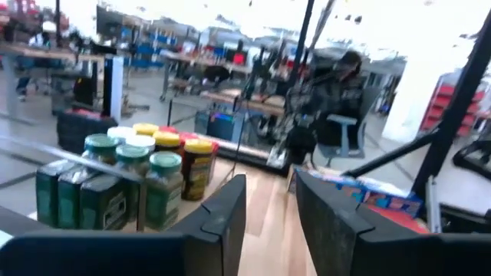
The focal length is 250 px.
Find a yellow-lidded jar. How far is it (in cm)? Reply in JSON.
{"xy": [146, 129], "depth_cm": 45.2}
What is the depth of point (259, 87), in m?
2.336
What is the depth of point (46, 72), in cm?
314.0
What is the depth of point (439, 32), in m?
3.320
